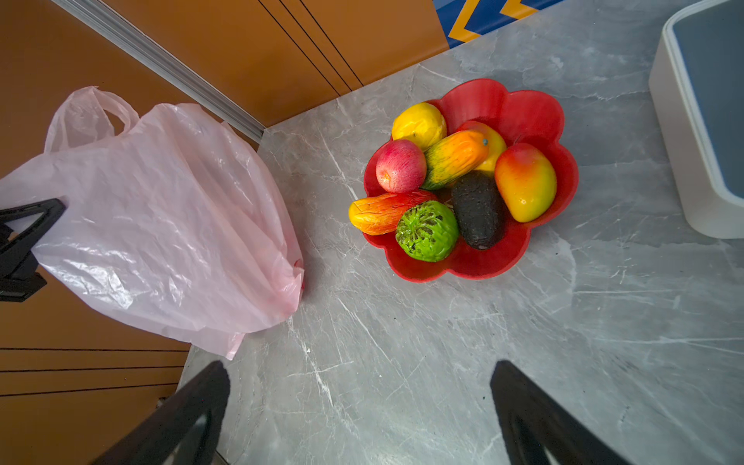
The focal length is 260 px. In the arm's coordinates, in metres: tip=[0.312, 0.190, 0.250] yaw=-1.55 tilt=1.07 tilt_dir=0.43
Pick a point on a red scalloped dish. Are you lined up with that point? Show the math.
Red scalloped dish: at (523, 105)
Going straight down, the gripper lands at: (496, 367)
Offset right in the image ≈ 0.094 m
Offset up in the image ≈ 0.251 m
Image right, in the arm's axes = (cos(yaw), sin(yaw)) = (cos(-1.55), sin(-1.55)) = (0.021, -1.000)
Image up, in the arm's axes = (-sin(yaw), cos(yaw)) = (1.000, 0.021)
Move = offset right · image right + offset up · image up = 0.094 · (0.021, -1.000) + 0.251 · (1.000, 0.021) = (0.253, -0.089) m
New position = tip + move = (0.312, 0.190) + (0.253, -0.089) = (0.565, 0.101) m
Distance to move = √(0.253² + (-0.089)²) = 0.268 m
Lined up (within 0.02 m)? 0.268 ≥ 0.02, so no
